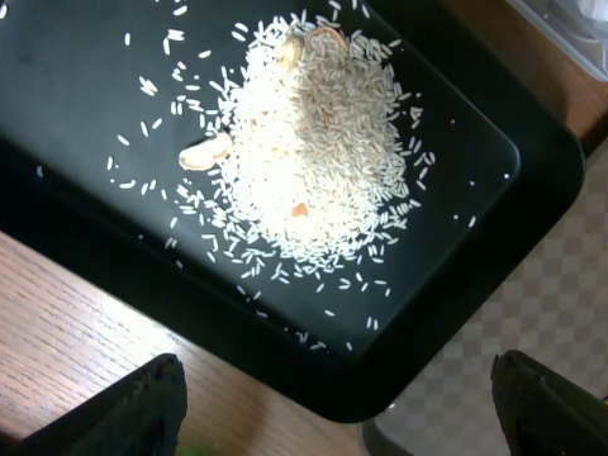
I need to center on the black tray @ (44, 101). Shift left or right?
left
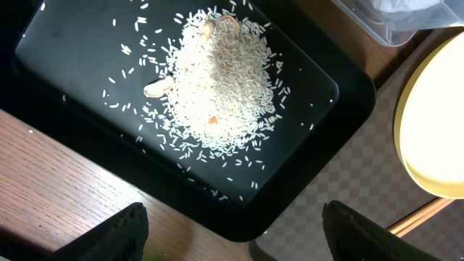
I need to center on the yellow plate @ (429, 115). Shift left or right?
right
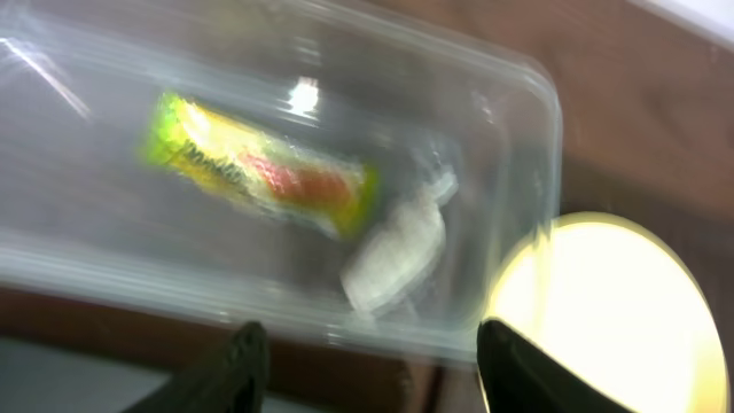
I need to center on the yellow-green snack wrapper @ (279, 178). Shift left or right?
left
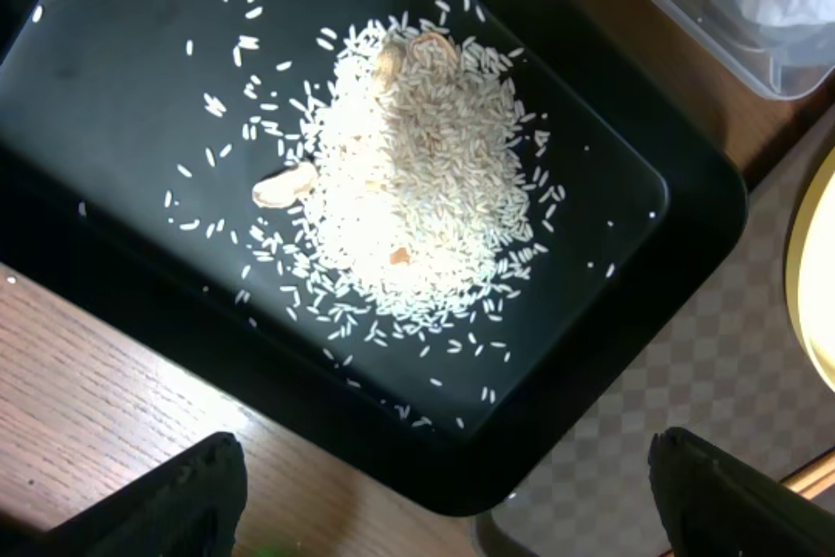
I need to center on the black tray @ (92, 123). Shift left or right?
left
